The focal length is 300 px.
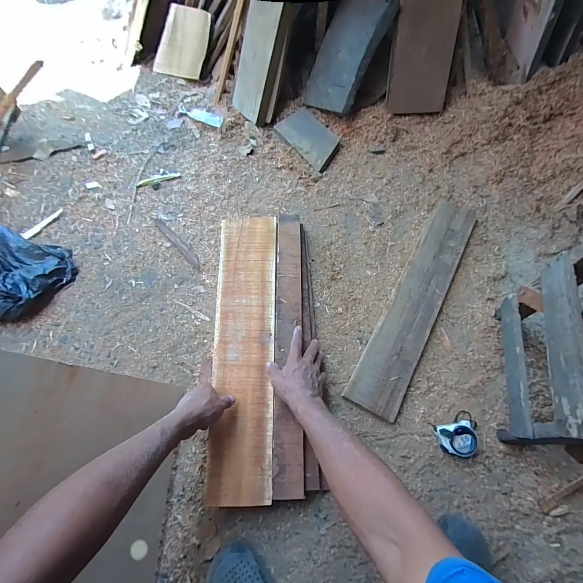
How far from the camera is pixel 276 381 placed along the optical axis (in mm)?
541

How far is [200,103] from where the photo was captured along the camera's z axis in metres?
1.11

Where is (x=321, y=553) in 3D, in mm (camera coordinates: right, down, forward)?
(56, 476, 512)

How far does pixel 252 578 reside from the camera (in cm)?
46.9

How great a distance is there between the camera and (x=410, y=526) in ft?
0.96

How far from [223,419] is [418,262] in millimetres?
588

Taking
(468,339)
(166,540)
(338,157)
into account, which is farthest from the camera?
(338,157)

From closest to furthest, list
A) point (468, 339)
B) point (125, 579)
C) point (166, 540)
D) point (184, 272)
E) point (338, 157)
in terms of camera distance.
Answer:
point (125, 579) → point (166, 540) → point (468, 339) → point (184, 272) → point (338, 157)

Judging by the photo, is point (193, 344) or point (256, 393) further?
point (193, 344)

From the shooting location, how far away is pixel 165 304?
0.76 meters

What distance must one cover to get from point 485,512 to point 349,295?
518mm

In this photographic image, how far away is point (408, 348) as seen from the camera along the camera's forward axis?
661 mm

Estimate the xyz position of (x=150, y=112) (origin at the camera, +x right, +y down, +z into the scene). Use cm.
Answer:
(-48.7, -62.1, 110.2)

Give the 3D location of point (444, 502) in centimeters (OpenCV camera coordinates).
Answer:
(30.1, 41.3, 54.5)

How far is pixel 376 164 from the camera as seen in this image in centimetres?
95.3

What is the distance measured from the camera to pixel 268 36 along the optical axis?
88.7 centimetres

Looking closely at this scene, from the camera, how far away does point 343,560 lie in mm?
505

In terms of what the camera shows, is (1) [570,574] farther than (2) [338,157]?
No

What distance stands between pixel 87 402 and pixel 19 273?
50.1 centimetres

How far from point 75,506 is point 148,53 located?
1523 millimetres

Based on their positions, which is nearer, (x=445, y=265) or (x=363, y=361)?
(x=363, y=361)

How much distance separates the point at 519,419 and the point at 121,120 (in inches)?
55.53

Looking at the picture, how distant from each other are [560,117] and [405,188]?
50.2 centimetres
